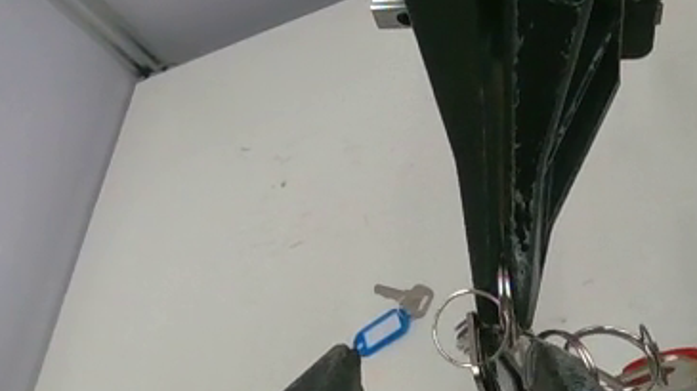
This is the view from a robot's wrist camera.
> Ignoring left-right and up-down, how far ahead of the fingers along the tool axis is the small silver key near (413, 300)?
246 mm.
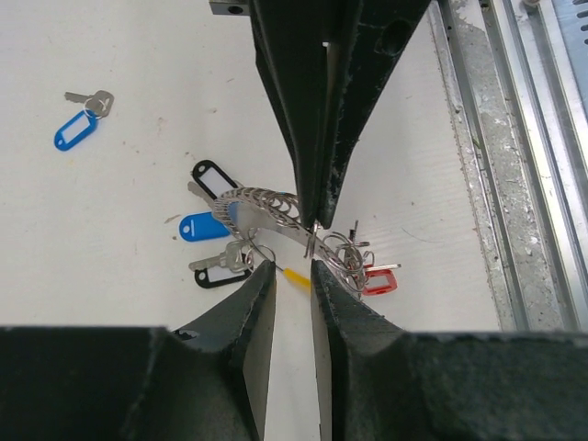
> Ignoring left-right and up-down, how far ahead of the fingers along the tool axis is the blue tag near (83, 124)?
195 mm.
